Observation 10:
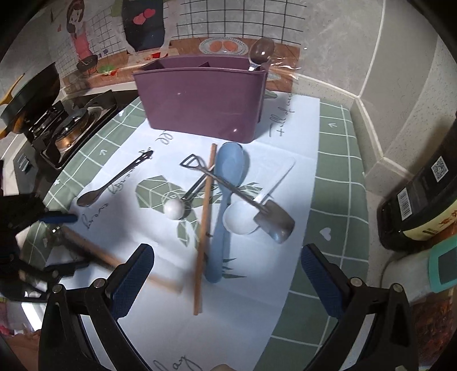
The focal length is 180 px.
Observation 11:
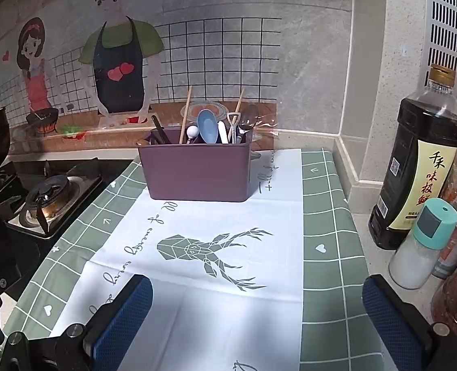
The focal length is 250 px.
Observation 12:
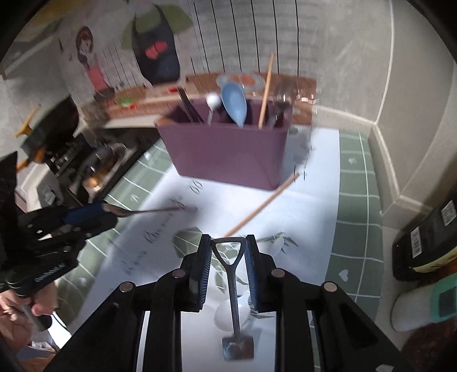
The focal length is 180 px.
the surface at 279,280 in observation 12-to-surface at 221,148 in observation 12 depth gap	151 millimeters
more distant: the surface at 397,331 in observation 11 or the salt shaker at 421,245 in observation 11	the salt shaker at 421,245 in observation 11
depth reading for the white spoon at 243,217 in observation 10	181 millimeters
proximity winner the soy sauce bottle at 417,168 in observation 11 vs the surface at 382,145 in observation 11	the soy sauce bottle at 417,168 in observation 11
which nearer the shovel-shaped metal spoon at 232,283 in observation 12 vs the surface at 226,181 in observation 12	the shovel-shaped metal spoon at 232,283 in observation 12
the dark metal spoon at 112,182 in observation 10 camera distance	209 millimeters
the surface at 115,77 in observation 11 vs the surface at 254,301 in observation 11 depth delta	296 millimeters
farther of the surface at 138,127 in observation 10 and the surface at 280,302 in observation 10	the surface at 138,127 in observation 10
